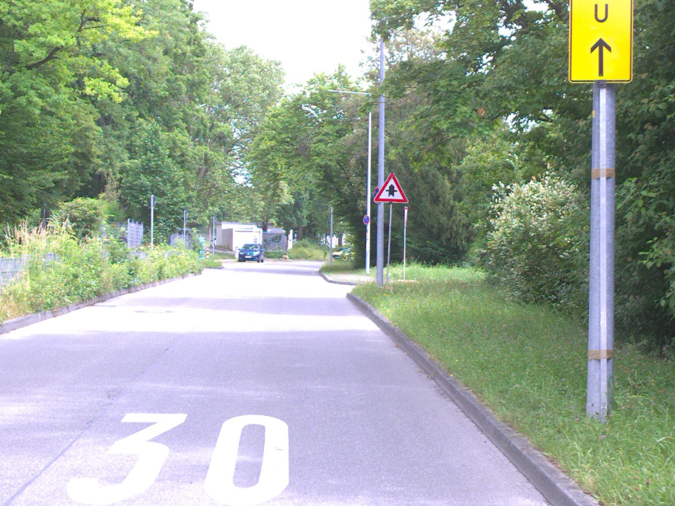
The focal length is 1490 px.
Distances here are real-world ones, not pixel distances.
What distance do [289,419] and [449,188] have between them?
188ft

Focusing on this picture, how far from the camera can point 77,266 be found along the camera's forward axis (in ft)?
92.6

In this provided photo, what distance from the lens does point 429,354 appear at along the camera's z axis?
17345mm

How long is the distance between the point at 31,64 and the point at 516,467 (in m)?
53.8

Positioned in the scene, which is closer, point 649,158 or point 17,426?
point 17,426

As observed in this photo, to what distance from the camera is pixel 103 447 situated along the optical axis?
10.3m

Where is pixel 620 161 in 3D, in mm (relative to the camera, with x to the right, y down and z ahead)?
(2775, -890, 14596)

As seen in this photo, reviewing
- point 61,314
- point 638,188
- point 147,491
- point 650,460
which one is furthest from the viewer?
point 61,314

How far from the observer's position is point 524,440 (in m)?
10.0

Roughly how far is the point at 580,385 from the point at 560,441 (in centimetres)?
224

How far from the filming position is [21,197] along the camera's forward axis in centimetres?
5380

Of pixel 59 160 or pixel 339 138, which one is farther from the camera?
pixel 339 138

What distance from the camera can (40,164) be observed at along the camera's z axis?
5326cm

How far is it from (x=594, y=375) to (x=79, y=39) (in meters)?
39.9

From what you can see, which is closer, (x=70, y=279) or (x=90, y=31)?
(x=70, y=279)

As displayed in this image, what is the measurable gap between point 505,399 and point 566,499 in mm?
3560

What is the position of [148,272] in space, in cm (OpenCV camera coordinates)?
(-481, 49, 3778)

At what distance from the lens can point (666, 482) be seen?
289 inches

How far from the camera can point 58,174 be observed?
52.0 meters

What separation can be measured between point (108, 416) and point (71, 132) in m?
44.5

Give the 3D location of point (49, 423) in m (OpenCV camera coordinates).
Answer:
(-2.22, 1.31, 11.45)

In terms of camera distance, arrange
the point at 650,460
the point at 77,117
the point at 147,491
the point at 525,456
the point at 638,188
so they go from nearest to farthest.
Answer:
the point at 650,460 → the point at 147,491 → the point at 525,456 → the point at 638,188 → the point at 77,117

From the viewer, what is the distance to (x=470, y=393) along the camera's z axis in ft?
42.4
